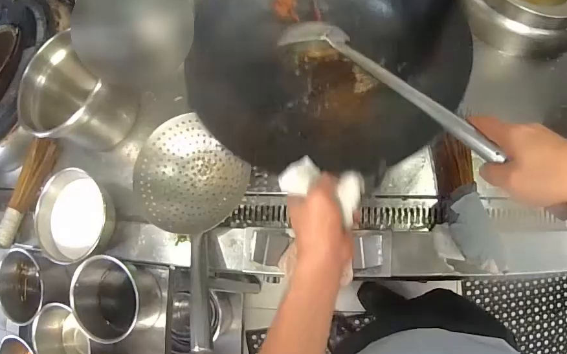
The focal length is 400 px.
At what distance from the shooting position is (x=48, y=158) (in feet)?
2.710

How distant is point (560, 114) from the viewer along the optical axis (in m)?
0.662

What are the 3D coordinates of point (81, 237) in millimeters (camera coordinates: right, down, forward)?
(-384, 112, 681)

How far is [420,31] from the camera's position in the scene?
57.6 centimetres

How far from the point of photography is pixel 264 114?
62.8cm

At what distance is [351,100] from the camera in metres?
0.650

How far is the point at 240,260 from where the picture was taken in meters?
0.692

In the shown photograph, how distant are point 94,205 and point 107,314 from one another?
211 millimetres

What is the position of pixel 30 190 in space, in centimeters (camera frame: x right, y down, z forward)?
(-59.3, 2.7, 79.6)

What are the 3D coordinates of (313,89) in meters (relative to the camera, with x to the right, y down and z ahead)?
(0.050, -0.148, 0.660)

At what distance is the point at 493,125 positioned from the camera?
0.343m

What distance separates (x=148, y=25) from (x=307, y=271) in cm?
70.6

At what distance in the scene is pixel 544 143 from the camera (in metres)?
0.288

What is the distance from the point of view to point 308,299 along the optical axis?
393 millimetres
